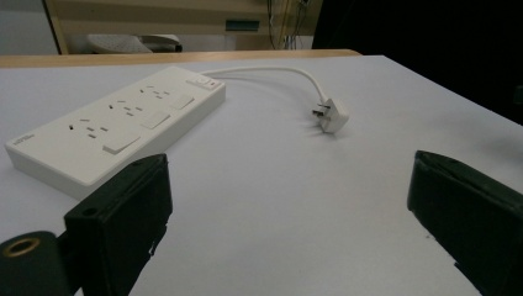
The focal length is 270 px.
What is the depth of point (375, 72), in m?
0.572
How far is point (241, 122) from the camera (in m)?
0.334
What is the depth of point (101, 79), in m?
0.355
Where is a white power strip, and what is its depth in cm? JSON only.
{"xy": [123, 128], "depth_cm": 24.7}
